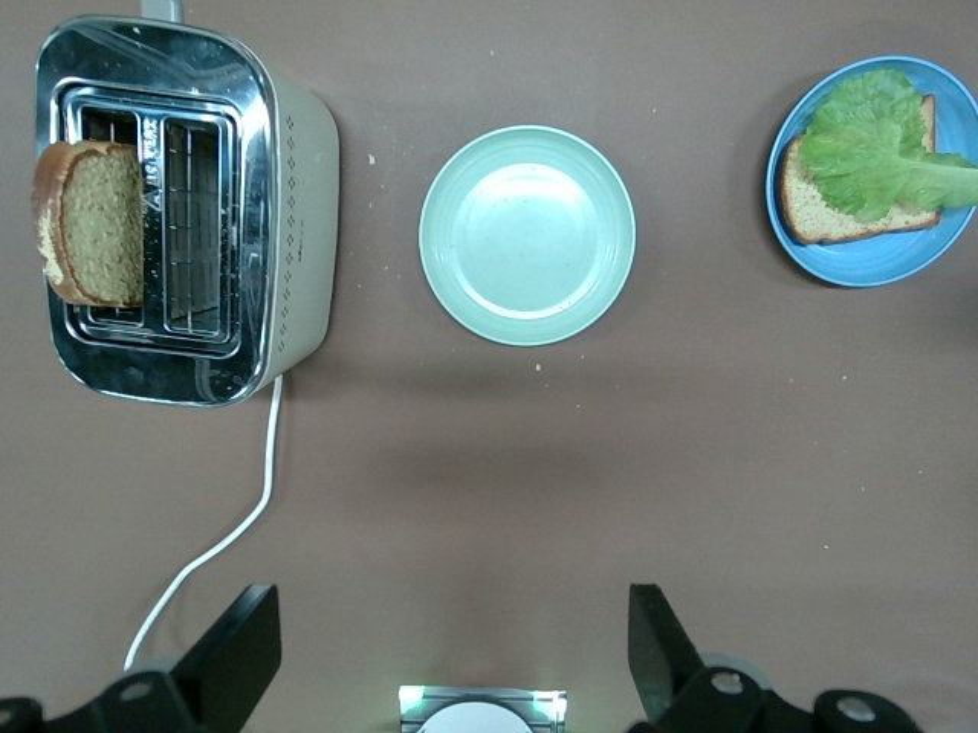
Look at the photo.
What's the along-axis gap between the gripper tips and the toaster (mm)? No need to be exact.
In the pointing direction, the distance still to close between the jaws and the toaster is 228 millimeters.
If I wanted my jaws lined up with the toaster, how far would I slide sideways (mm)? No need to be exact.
The lateral move that lines the hand up with the toaster is 155 millimeters to the left.
